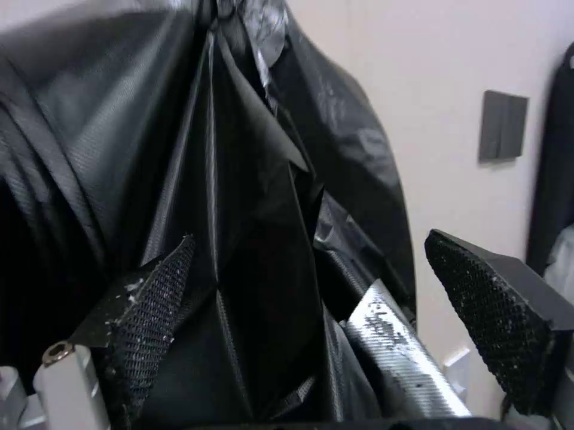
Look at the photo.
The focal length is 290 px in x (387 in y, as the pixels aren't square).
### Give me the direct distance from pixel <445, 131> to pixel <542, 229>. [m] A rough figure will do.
0.32

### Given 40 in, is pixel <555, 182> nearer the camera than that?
yes

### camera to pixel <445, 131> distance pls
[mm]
423

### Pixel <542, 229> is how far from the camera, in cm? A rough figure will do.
56

